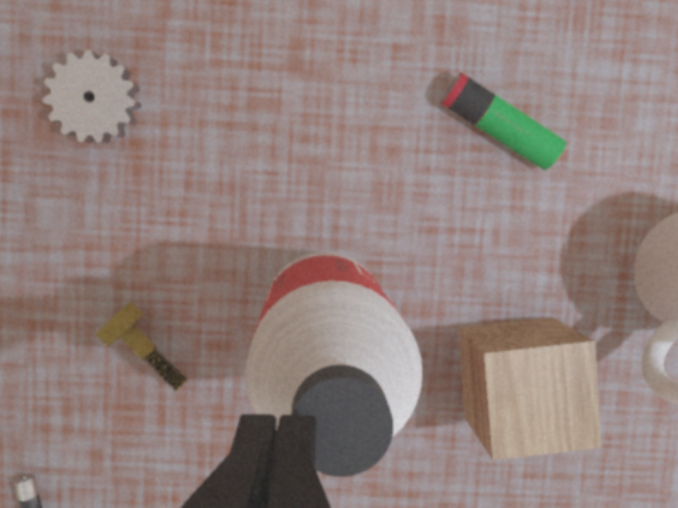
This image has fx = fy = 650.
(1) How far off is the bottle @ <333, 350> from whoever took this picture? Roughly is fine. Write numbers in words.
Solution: twenty-one centimetres
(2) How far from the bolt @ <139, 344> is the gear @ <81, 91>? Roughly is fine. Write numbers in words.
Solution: thirteen centimetres
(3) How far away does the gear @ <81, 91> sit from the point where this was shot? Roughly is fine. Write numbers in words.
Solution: thirty-two centimetres
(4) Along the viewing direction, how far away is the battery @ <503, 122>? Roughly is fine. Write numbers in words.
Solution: thirty-two centimetres
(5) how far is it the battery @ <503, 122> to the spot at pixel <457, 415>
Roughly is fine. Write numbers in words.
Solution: sixteen centimetres
